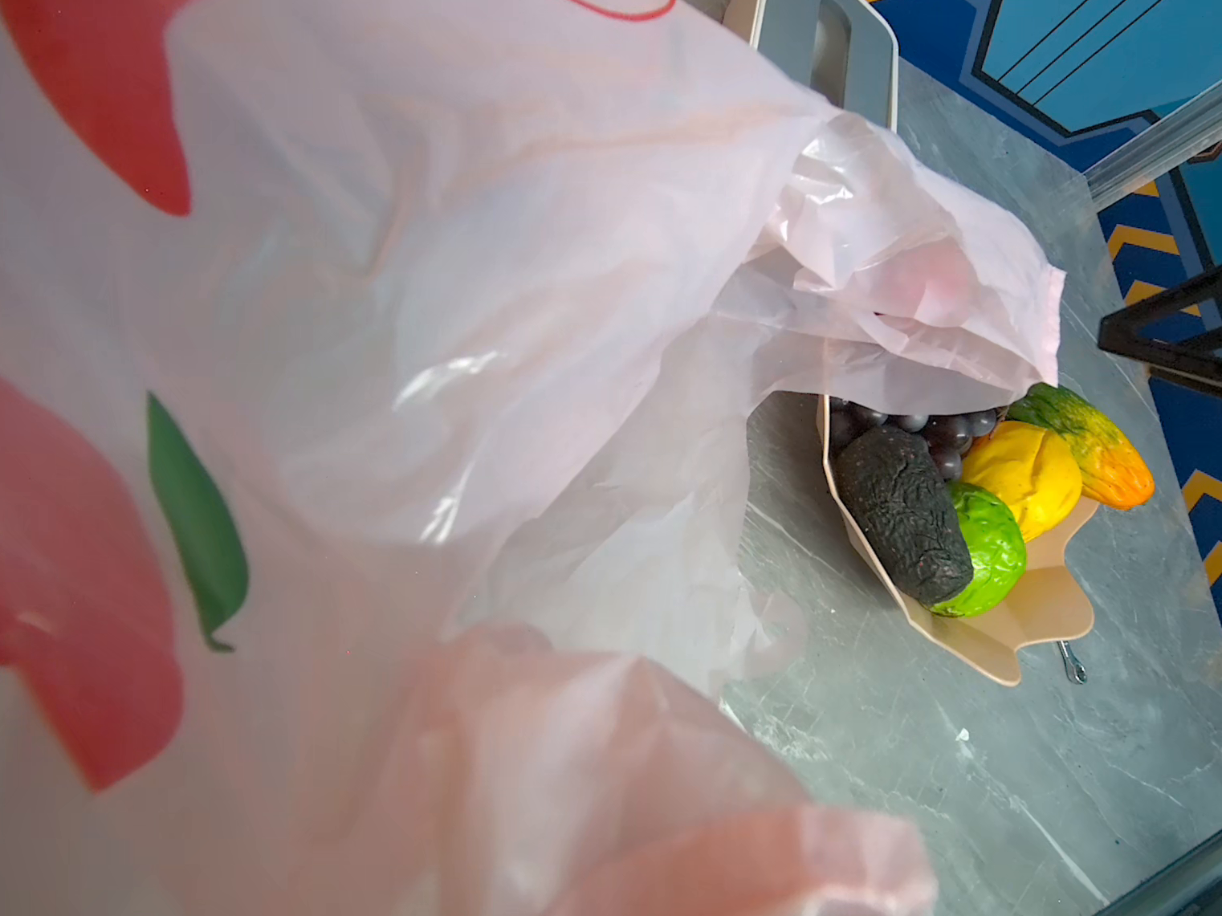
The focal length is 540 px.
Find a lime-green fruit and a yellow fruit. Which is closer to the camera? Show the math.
Lime-green fruit: pixel (990, 527), depth ≈ 29.4 cm
Yellow fruit: pixel (1022, 464), depth ≈ 33.6 cm
Depths: 29.4 < 33.6
Closer to the camera: lime-green fruit
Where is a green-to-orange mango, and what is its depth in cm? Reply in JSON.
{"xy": [1118, 481], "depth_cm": 34.2}
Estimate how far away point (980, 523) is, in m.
0.29
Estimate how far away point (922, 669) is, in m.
0.35
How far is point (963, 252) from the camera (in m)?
0.18
